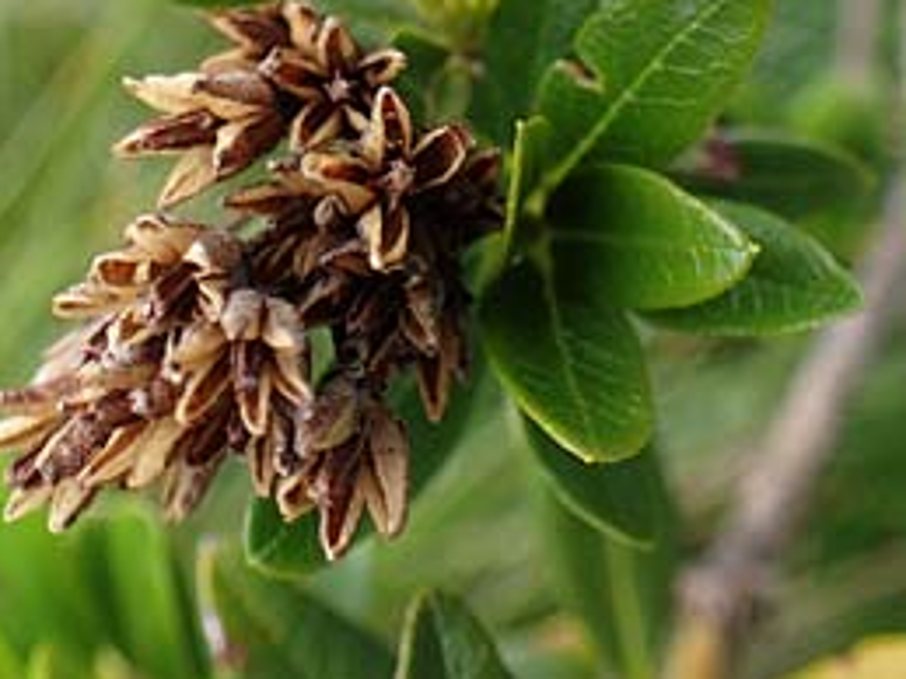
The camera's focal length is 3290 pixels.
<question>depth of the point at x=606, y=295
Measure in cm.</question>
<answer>21.4 cm</answer>
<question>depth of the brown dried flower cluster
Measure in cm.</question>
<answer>19.6 cm</answer>
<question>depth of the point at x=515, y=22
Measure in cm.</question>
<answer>22.1 cm</answer>
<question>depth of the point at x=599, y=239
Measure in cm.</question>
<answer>21.5 cm</answer>
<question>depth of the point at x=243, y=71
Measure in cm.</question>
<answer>20.5 cm</answer>
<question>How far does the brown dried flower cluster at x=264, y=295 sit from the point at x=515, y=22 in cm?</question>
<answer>3.4 cm</answer>
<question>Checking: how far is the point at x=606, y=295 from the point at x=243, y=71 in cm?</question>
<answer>2.9 cm</answer>
